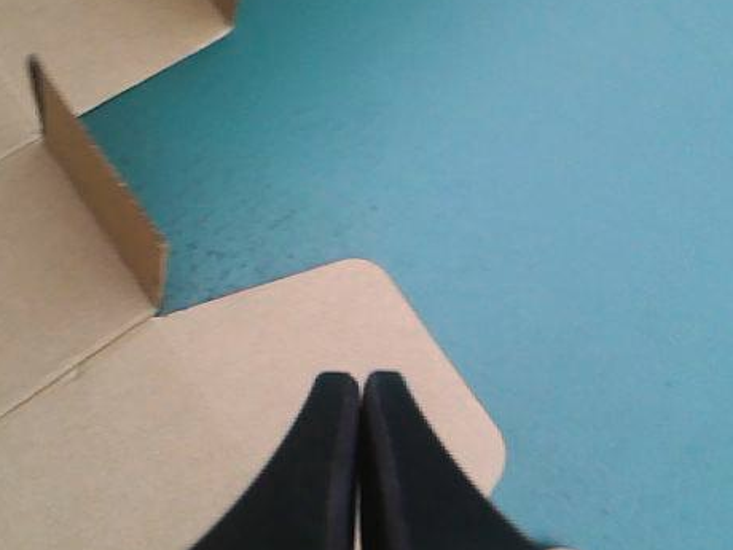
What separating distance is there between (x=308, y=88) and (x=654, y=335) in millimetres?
215

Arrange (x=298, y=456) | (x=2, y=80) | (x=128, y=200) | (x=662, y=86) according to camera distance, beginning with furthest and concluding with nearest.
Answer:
(x=662, y=86), (x=2, y=80), (x=128, y=200), (x=298, y=456)

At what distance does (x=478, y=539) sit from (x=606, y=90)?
0.389m

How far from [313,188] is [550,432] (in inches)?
6.48

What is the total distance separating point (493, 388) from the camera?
0.387 m

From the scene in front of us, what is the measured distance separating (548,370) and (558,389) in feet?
0.033

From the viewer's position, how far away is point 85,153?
1.035ft

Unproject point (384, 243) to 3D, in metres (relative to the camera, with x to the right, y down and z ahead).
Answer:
(0.009, -0.016, 0.388)

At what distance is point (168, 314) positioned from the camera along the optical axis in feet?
1.186

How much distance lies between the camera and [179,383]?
358 mm

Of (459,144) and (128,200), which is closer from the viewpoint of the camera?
(128,200)

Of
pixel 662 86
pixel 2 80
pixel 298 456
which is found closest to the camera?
pixel 298 456

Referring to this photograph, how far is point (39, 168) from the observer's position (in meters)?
0.360

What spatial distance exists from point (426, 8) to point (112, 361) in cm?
23.9

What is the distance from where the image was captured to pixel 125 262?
0.360 metres

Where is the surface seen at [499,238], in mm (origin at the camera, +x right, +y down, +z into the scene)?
(67, -19, 400)

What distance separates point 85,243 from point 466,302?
0.183 metres

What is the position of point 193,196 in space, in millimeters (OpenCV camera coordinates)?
(-83, -37, 372)

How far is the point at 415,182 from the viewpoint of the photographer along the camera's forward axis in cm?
39.6

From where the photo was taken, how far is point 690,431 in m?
0.403

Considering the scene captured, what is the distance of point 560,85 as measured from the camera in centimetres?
42.1

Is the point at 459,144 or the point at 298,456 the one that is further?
the point at 459,144

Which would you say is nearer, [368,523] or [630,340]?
[368,523]
